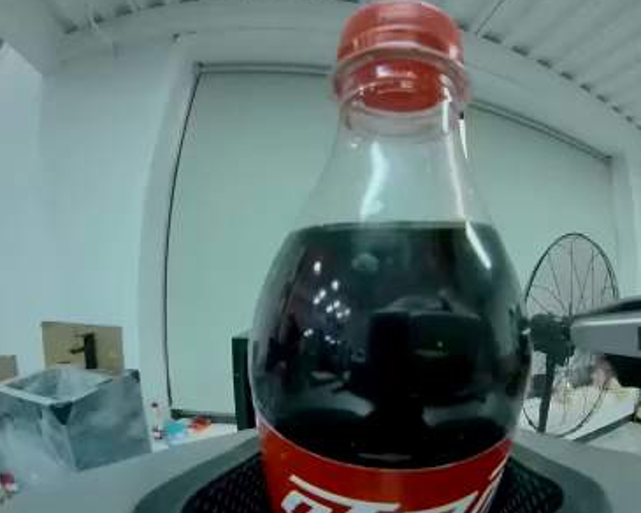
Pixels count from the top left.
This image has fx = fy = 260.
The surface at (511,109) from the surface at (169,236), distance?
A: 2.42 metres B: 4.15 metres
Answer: A
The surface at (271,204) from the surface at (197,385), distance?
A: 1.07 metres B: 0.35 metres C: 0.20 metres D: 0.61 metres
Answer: A
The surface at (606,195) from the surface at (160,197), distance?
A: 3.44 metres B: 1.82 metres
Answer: A
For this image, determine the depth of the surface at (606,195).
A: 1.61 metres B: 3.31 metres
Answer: A
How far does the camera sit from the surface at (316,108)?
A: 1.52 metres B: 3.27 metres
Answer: A
